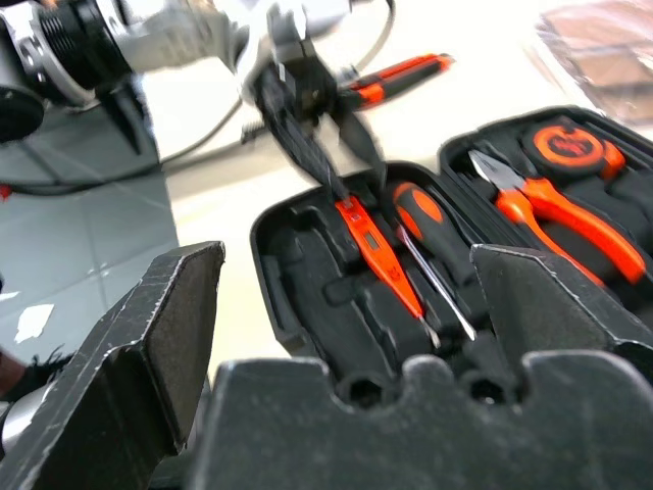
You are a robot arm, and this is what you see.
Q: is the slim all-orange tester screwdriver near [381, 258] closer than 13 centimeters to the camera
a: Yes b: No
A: b
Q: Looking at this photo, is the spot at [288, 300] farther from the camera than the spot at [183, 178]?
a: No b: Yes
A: a
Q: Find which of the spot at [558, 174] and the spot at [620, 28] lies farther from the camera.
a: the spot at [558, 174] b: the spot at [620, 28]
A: b
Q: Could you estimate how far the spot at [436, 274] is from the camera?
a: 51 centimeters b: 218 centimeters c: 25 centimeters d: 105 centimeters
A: c
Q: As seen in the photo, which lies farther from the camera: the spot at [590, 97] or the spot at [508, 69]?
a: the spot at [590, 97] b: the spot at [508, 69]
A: b
